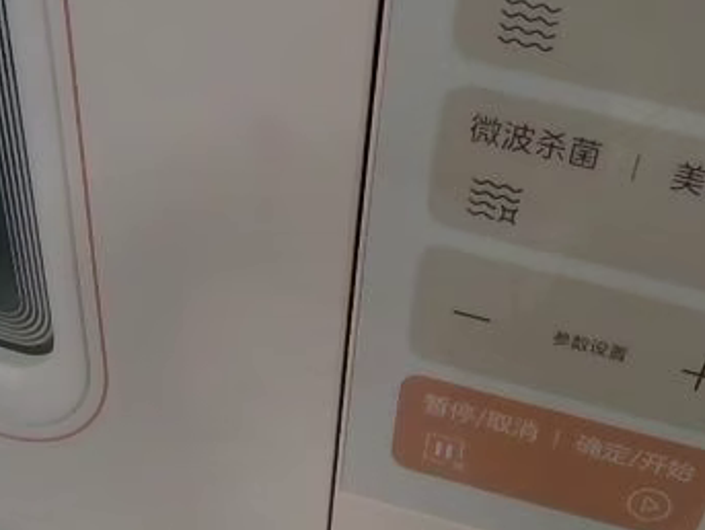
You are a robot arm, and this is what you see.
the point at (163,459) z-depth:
17.9 cm
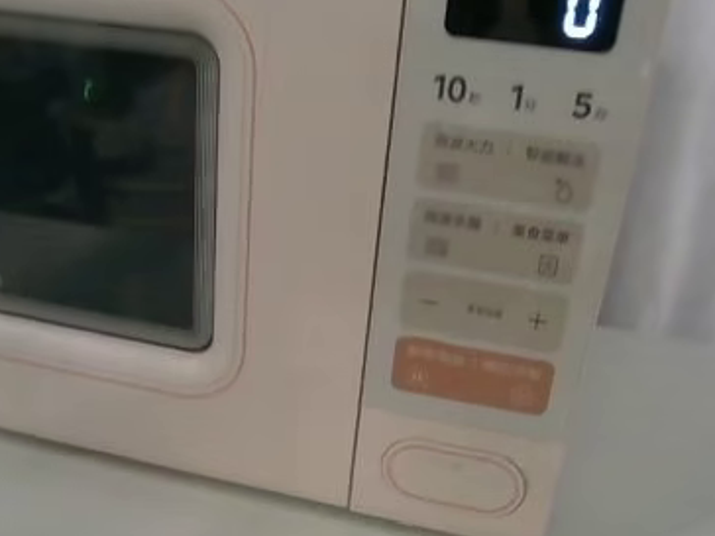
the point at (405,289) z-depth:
28.3 cm
